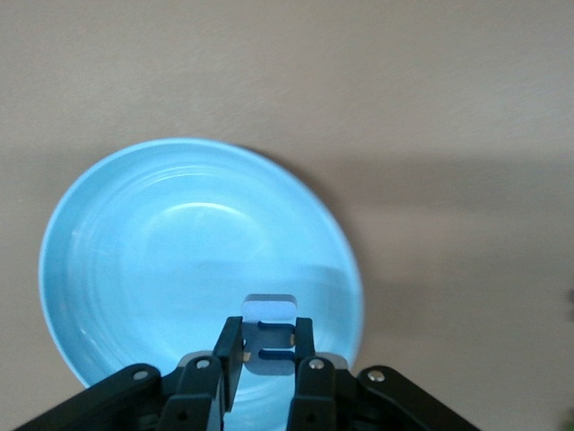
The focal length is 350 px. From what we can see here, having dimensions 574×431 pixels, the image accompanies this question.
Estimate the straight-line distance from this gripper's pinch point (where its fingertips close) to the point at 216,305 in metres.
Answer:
0.077

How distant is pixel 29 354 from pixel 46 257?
0.107 m

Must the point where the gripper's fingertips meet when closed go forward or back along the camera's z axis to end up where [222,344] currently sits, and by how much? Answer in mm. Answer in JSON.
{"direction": "back", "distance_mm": 29}

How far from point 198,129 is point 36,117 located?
10.9cm

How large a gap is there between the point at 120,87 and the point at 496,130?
22.4cm

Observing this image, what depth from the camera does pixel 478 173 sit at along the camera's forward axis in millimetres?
201

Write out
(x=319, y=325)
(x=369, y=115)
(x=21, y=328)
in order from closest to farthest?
(x=369, y=115), (x=319, y=325), (x=21, y=328)

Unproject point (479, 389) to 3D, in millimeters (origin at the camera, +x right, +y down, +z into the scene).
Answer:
(127, 113, 230)

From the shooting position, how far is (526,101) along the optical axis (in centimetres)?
19.0

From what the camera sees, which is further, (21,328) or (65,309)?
(21,328)

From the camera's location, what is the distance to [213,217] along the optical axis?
8.63 inches

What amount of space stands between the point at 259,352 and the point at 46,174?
190 millimetres

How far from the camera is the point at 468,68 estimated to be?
0.190 m

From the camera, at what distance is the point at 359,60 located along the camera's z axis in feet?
0.639

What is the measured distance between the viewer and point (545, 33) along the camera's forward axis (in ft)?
0.599

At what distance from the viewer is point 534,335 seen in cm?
21.8

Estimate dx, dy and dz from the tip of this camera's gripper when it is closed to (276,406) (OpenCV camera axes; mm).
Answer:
(2, 62, 65)

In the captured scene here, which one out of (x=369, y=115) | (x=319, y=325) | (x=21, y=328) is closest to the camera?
(x=369, y=115)

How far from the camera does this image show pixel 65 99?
0.217m

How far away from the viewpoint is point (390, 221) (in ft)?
0.695

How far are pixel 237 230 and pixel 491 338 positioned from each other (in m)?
0.177

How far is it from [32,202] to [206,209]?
4.91 inches

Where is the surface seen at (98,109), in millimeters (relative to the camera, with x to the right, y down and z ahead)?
(-120, -69, 217)

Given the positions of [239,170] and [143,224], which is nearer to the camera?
[239,170]

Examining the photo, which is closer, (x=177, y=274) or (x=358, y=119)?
(x=358, y=119)

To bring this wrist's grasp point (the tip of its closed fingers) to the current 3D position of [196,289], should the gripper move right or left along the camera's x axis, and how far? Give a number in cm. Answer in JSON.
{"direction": "left", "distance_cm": 5.1}

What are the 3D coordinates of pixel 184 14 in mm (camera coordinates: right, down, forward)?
(-61, -118, 199)
